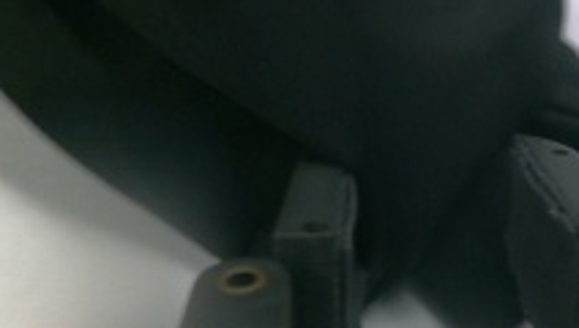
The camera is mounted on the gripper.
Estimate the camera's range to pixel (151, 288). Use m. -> 0.139m
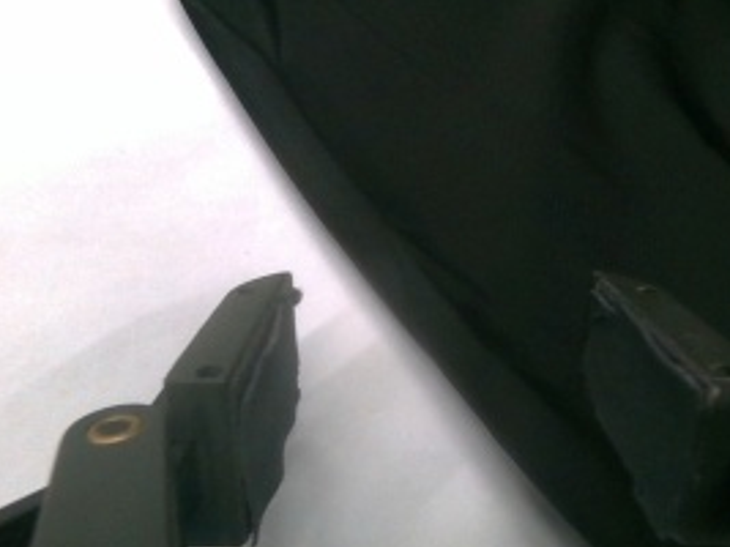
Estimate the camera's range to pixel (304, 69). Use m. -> 0.149m
